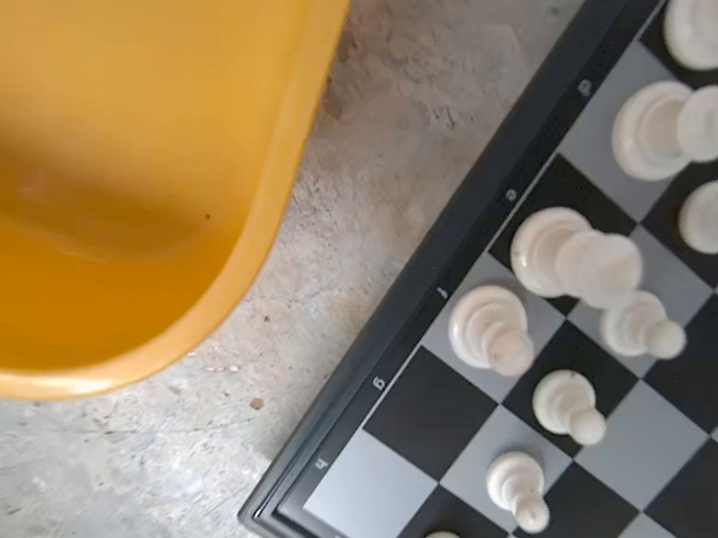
(1) Which has the lower depth value, the spot at (693, 149) or the spot at (322, 317)?
Solution: The spot at (693, 149).
(2) Does the spot at (581, 105) fall at a range of less than 6 cm from the camera? (Y/N)
Solution: N.
(3) Report the point-to-point distance between the spot at (589, 294) and the spot at (693, 149).
Solution: About 3.6 cm.
(4) Need to know if the spot at (589, 294) is further from the camera than the spot at (163, 177). (Y/N)
Solution: N.
